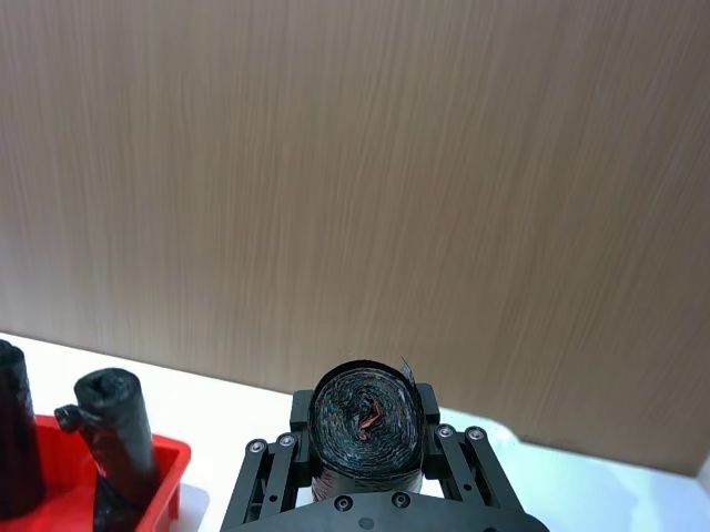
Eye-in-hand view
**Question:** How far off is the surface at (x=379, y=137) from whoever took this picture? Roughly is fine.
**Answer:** Looks like 44 cm.

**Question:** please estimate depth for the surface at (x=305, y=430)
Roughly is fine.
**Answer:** About 14 cm.

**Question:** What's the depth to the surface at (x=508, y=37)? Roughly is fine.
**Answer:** About 39 cm.

